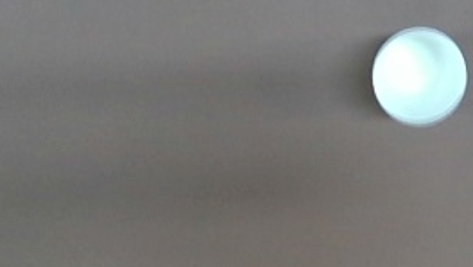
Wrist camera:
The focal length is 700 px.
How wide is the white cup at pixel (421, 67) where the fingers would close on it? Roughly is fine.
3 in
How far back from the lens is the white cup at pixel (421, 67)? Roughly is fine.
24 in
